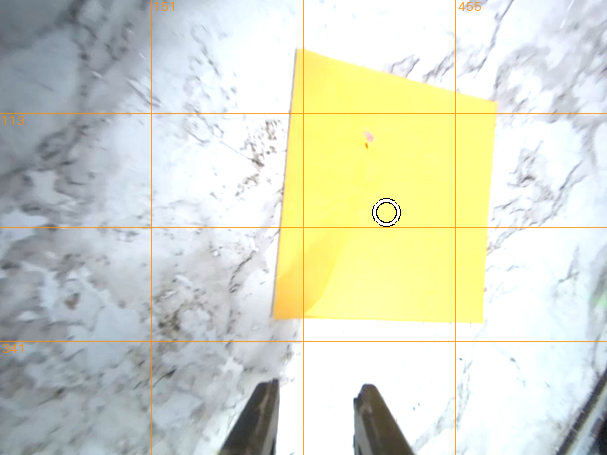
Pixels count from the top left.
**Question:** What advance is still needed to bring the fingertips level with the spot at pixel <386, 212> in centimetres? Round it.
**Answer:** 7 cm

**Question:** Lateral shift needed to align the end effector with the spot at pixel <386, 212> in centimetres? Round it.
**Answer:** right by 3 cm

